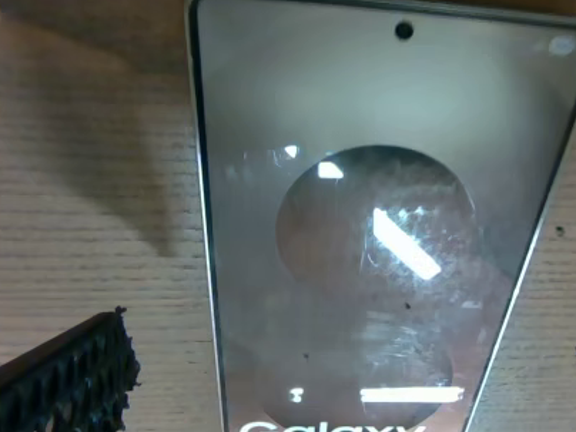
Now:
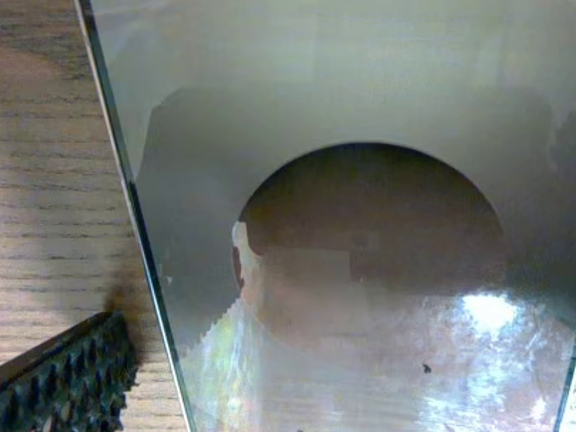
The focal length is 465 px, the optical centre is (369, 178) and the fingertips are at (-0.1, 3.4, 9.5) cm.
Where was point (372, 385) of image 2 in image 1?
[366, 318]
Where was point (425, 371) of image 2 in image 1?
[406, 308]
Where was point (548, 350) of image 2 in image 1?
[493, 294]
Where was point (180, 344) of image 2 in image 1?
[222, 284]
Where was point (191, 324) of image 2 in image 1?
[236, 270]
